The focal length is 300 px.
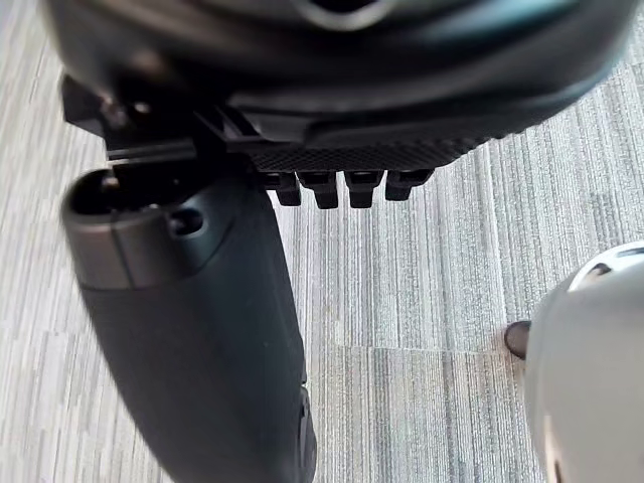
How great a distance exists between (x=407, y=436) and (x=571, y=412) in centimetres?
46.1

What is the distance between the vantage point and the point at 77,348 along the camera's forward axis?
0.766 m

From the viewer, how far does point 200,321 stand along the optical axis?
5.1 cm

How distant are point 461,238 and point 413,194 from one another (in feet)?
0.433

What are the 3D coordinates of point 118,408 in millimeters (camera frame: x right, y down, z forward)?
(-493, 381, 709)

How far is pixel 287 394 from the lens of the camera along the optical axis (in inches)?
2.75

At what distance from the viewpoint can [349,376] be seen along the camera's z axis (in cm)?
61.5

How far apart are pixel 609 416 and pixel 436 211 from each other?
0.487 m

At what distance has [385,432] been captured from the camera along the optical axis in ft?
1.872

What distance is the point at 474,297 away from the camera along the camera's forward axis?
550mm

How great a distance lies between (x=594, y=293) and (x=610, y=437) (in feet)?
0.254

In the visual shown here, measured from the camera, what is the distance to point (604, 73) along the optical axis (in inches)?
1.80

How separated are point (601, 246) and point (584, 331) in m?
0.442

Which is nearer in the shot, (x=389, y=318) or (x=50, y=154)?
(x=389, y=318)

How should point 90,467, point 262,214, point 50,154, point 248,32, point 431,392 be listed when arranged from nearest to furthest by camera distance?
point 248,32 → point 262,214 → point 431,392 → point 90,467 → point 50,154

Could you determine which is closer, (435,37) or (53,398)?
(435,37)

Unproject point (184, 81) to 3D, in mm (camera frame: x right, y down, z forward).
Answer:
(-19, -22, 41)

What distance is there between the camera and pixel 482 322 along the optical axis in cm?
53.8

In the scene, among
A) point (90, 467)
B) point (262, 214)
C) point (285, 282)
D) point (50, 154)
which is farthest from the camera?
point (50, 154)

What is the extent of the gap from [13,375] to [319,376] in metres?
0.909

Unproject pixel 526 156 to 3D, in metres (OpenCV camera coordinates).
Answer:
(0.367, -0.166, 0.558)

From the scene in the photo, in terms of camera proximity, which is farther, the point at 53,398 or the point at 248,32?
the point at 53,398

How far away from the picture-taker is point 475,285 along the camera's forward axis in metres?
0.553
